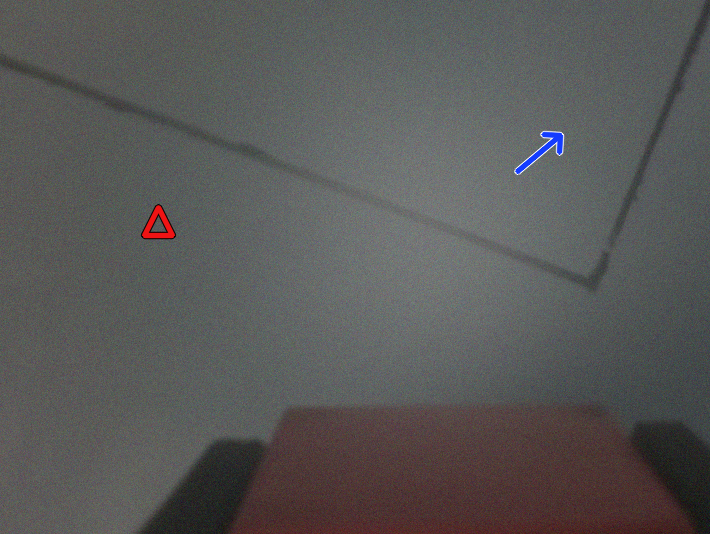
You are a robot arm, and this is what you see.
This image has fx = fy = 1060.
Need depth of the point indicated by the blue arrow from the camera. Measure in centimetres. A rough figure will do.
27 centimetres

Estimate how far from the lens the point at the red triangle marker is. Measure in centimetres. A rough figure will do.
28 centimetres

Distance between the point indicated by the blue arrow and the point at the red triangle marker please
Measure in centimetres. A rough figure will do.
11 centimetres

